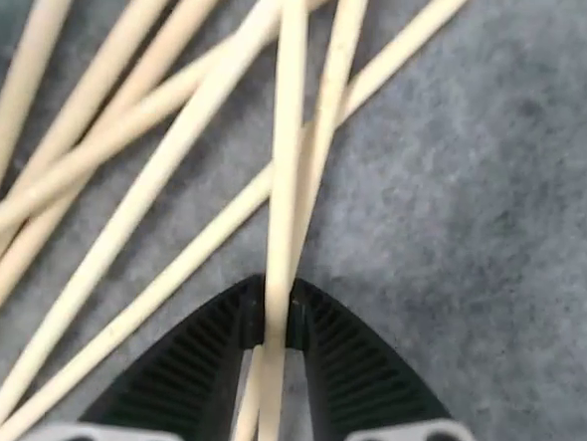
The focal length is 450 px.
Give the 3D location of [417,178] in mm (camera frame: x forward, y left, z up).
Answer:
(115, -32, 11)

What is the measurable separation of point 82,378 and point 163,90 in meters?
0.08

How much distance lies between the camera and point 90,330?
0.12 meters

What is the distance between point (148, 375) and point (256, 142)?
0.185 ft

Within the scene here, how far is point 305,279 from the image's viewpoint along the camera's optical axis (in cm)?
12.0

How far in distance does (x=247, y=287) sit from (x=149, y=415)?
38 mm

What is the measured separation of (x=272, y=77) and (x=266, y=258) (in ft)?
0.15

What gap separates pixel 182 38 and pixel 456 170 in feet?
0.24

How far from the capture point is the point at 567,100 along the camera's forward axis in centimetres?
11.3

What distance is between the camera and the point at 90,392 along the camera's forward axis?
0.12 m

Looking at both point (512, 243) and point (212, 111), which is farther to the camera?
point (512, 243)

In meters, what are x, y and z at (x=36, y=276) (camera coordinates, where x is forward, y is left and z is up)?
(0.113, 0.063, -0.014)

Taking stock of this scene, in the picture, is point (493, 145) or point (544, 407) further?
point (544, 407)

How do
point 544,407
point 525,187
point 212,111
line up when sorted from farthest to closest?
point 544,407
point 525,187
point 212,111

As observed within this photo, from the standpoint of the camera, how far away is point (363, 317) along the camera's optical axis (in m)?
0.12

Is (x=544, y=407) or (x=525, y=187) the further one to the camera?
(x=544, y=407)

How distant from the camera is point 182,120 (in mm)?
96

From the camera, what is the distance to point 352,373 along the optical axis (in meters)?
0.09

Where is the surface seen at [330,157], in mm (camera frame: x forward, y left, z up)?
(112, -9, 16)

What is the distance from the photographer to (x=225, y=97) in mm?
96

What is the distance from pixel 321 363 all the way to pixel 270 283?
0.02m

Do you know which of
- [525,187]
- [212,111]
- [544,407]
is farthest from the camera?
[544,407]

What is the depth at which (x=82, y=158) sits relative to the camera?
0.330 ft
